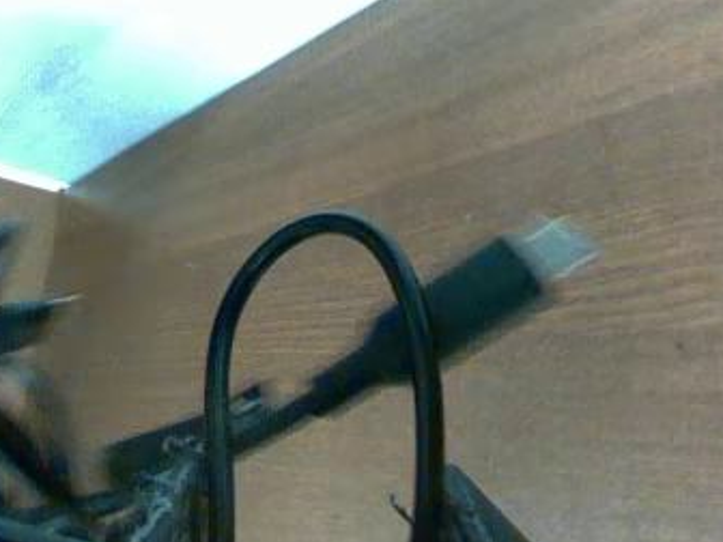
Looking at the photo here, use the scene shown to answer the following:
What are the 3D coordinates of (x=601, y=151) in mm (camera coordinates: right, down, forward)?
(115, -58, 341)

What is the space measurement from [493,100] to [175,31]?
0.970 ft

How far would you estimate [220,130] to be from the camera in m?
0.630

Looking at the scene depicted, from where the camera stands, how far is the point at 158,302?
647mm

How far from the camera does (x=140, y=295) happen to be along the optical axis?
678 millimetres

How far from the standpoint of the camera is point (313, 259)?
490mm

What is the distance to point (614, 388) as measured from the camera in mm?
313

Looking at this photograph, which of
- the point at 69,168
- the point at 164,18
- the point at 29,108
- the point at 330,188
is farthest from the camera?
the point at 69,168

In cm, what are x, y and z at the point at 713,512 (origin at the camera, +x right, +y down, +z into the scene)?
(13.3, 9.1, 27.5)

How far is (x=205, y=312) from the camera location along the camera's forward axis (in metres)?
0.579

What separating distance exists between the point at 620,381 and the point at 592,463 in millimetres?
38

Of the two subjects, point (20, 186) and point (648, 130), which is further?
point (20, 186)

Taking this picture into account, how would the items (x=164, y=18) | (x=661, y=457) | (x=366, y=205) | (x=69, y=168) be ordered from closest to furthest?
(x=661, y=457) → (x=366, y=205) → (x=164, y=18) → (x=69, y=168)

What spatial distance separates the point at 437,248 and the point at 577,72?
0.396 ft

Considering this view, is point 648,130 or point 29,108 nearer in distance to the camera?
point 648,130

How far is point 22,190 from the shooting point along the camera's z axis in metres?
0.885

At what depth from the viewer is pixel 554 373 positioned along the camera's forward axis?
336 millimetres

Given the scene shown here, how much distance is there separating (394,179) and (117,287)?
15.88 inches

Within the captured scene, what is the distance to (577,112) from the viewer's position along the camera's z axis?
35.4cm

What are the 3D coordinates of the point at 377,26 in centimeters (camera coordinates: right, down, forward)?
(1.1, -17.4, 49.3)

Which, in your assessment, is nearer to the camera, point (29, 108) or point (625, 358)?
point (625, 358)

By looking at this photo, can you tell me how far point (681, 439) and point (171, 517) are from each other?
262mm

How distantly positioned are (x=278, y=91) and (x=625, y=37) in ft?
0.995
